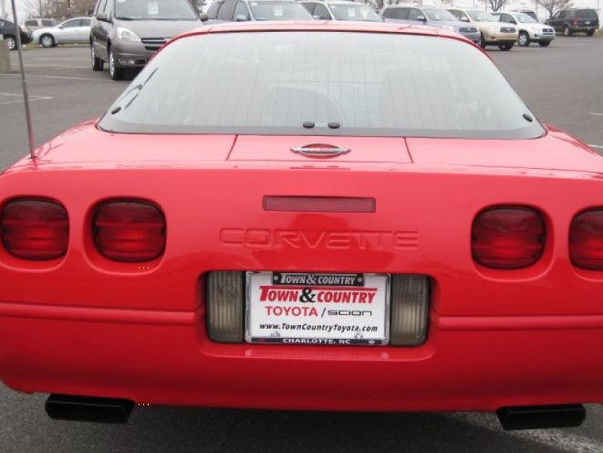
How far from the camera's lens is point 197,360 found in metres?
2.15

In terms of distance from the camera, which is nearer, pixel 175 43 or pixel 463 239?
pixel 463 239

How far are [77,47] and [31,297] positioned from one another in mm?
37717

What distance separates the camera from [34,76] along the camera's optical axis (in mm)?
18802

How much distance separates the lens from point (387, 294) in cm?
214

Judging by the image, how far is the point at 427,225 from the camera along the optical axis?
6.84ft

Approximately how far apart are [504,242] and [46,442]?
1742mm

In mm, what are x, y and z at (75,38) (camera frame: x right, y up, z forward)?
(-12003, 9952, 41094)

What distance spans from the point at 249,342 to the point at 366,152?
67 cm

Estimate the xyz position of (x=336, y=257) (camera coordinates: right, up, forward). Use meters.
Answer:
(0.09, -0.08, 2.07)

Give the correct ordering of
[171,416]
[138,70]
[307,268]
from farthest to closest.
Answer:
[138,70], [171,416], [307,268]

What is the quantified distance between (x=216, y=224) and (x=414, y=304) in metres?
0.59

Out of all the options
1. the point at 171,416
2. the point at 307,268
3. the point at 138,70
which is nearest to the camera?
the point at 307,268

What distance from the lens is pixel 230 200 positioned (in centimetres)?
211

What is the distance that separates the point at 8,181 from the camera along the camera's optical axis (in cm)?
226

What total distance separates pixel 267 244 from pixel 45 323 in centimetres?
67

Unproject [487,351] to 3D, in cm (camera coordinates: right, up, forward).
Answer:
(51, -34, 211)

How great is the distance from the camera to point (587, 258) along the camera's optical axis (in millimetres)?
2166

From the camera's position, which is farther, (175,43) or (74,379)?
(175,43)

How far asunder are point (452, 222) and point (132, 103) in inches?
55.5

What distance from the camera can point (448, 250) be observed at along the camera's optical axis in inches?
82.0

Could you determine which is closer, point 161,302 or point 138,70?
point 161,302

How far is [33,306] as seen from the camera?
218 cm
